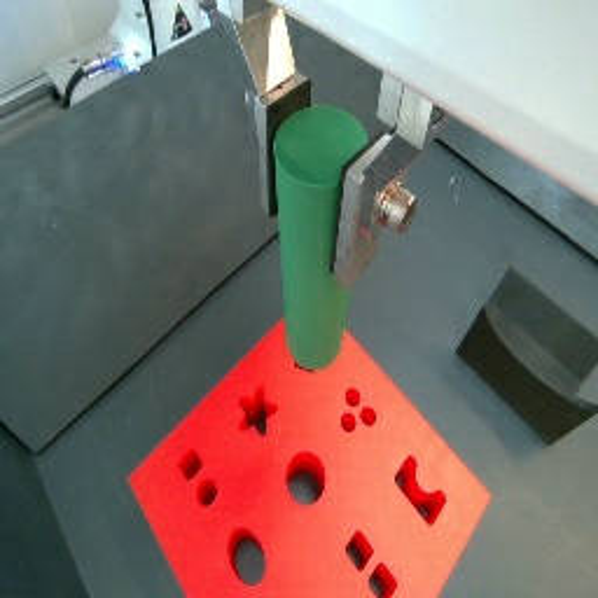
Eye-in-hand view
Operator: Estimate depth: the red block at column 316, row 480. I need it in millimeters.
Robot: 360 mm.
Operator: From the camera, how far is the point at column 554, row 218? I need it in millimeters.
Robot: 527 mm.
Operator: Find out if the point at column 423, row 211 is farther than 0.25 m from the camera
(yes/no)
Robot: Yes.
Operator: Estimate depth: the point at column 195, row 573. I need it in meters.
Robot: 0.292 m.
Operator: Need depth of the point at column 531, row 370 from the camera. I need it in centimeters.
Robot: 36.4 cm.
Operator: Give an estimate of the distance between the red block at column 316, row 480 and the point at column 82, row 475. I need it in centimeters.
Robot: 23.8 cm.
